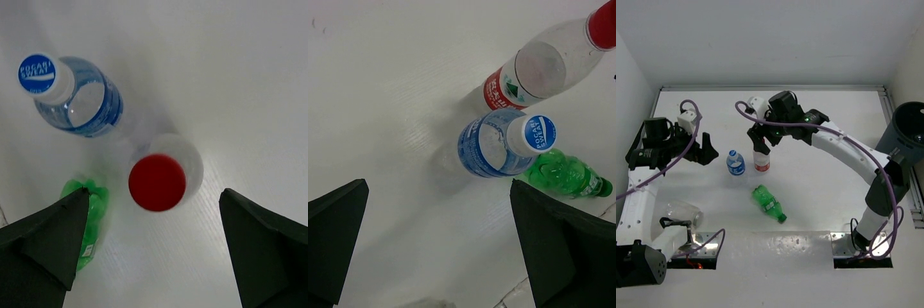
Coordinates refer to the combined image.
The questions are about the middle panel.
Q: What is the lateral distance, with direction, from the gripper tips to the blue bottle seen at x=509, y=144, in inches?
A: Right 2.1 inches
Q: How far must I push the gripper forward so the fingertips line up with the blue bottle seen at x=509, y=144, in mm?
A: 45 millimetres
